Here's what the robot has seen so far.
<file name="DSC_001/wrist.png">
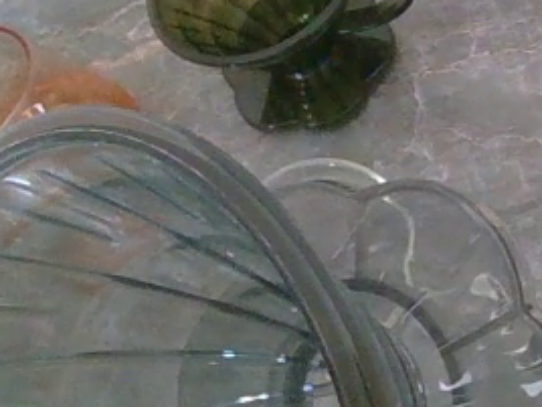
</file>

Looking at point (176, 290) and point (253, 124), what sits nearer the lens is point (176, 290).
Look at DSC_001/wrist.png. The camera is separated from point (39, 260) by fifteen centimetres.
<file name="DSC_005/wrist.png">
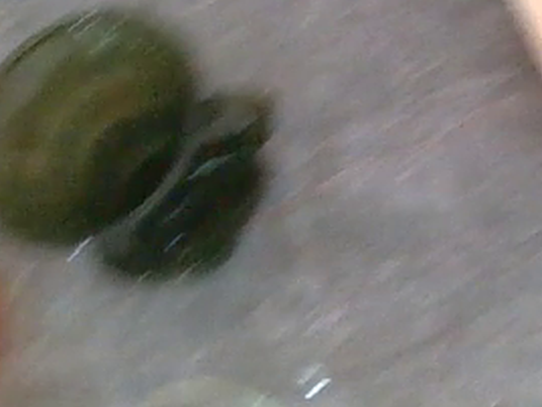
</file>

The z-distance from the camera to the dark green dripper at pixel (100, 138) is thirty-seven centimetres.
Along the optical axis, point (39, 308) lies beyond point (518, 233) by seven centimetres.
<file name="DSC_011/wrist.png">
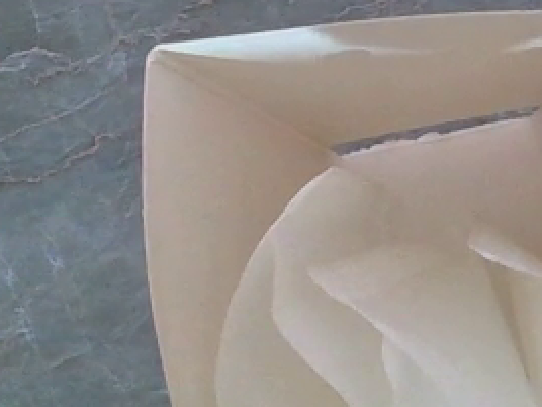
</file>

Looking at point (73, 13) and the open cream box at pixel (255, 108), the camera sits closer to the open cream box at pixel (255, 108).
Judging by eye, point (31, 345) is twenty-two centimetres from the camera.
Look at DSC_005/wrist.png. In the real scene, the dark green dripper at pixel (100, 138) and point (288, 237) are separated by ten centimetres, point to point.
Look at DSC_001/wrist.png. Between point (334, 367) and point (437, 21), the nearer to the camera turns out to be point (334, 367).
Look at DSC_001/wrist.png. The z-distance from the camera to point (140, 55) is forty-nine centimetres.
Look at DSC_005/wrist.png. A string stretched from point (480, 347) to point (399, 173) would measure nine centimetres.
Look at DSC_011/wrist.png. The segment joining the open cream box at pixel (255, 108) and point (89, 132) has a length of twelve centimetres.
